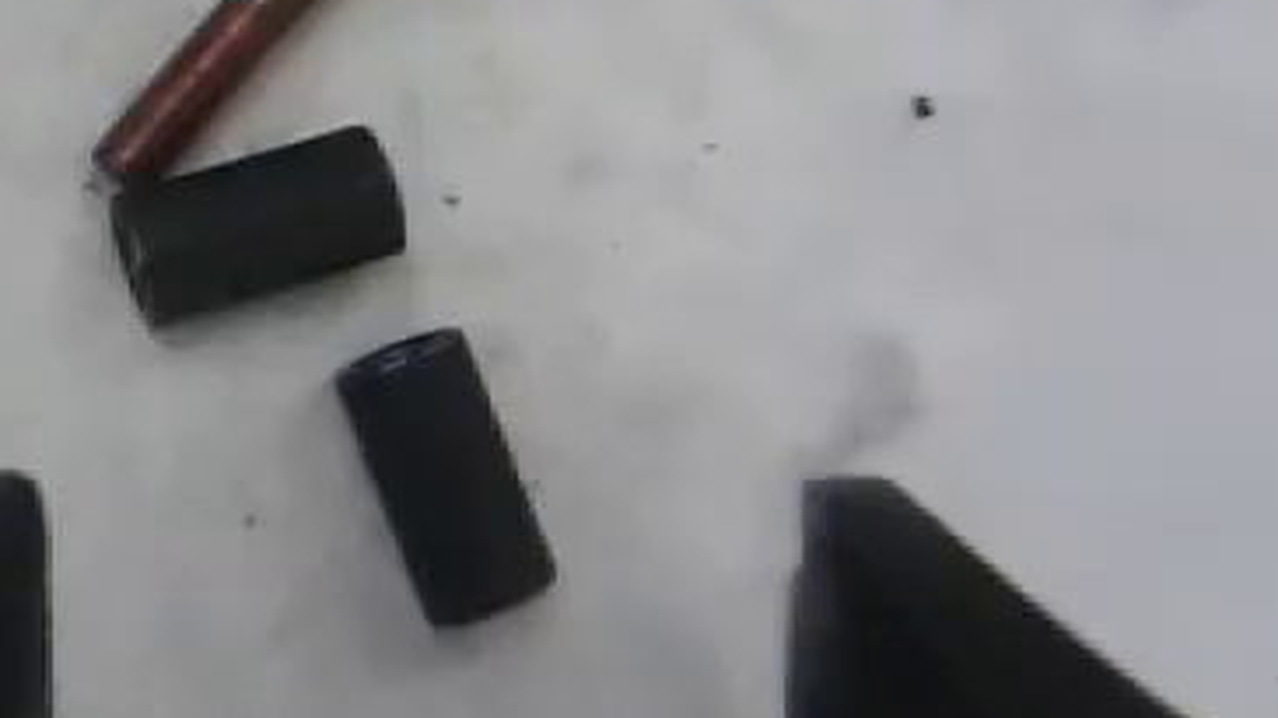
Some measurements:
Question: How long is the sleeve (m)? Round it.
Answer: 0.04 m.

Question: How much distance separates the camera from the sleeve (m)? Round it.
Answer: 0.22 m.

